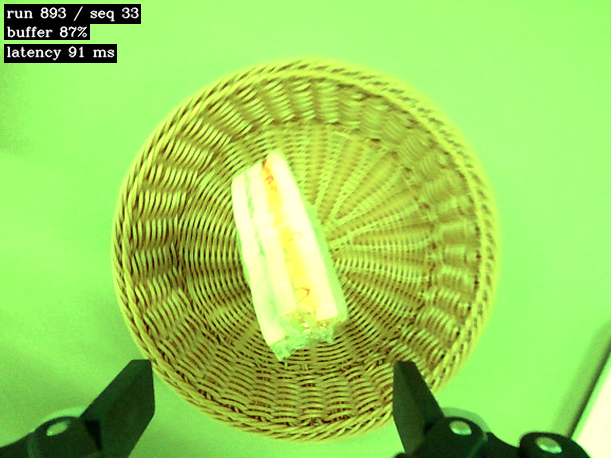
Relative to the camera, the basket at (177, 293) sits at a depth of 35 centimetres.
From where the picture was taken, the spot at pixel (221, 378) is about 34 centimetres away.
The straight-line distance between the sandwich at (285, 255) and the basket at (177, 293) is 14 centimetres.
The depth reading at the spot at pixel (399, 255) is 34 centimetres.
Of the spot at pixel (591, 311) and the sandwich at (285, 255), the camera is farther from the spot at pixel (591, 311).
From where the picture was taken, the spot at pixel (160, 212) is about 33 centimetres away.
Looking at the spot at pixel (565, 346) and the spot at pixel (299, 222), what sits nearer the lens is the spot at pixel (299, 222).
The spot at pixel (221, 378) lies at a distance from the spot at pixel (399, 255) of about 18 centimetres.
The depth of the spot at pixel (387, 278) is 34 centimetres.
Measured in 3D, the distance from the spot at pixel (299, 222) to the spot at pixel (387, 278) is 12 centimetres.
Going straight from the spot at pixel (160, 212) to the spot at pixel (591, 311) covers 39 centimetres.
